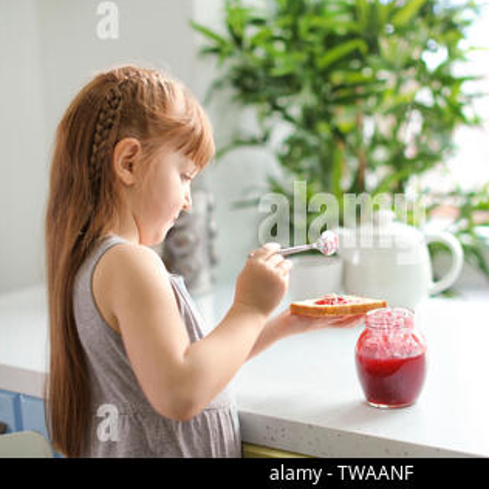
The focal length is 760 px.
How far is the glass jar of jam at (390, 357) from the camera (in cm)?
89.2
